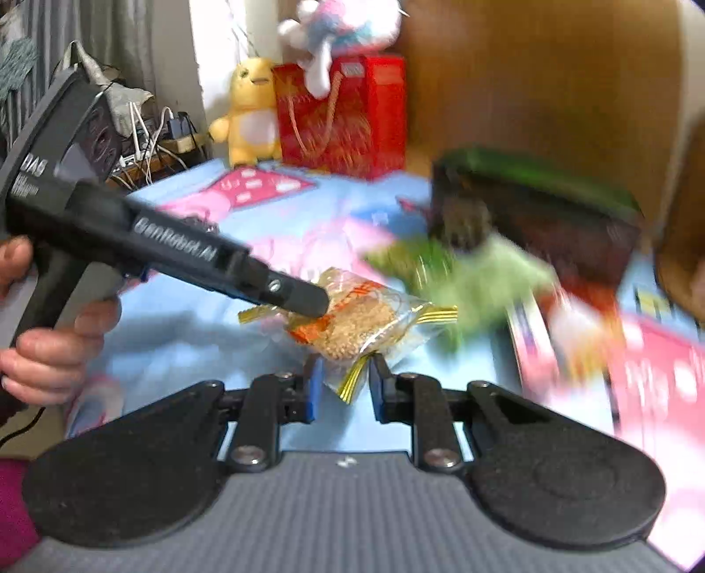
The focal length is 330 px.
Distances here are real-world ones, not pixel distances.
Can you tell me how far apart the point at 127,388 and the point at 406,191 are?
40.5cm

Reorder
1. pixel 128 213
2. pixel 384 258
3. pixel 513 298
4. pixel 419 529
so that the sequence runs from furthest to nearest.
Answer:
pixel 384 258
pixel 513 298
pixel 128 213
pixel 419 529

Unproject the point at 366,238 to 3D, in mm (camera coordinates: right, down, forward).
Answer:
(17, -47, 315)

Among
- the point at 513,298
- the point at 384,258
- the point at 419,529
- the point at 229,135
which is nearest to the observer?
the point at 419,529

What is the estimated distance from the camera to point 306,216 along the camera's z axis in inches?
14.67

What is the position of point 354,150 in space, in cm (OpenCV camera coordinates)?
(0.8, -20.2, 46.0)

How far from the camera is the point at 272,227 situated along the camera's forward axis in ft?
1.154

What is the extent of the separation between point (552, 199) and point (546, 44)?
0.243 m

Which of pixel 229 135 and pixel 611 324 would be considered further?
pixel 229 135

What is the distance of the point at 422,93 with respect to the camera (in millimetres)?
447

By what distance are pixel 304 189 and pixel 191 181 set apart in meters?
0.268

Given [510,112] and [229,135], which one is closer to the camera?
[510,112]

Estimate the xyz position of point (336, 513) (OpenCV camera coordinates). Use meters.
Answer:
(-0.002, 0.036, 0.043)

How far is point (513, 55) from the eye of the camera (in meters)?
0.305

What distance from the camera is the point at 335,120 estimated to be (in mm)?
452

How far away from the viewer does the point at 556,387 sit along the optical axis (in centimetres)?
15.4

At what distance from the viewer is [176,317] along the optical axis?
0.788 feet

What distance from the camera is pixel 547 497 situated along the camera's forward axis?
0.039 m

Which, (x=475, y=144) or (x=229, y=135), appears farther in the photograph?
(x=229, y=135)

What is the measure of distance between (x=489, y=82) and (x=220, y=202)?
421 millimetres

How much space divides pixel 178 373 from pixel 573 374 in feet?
0.817

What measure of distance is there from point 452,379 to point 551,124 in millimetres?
363

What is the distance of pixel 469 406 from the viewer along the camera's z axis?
0.279 feet
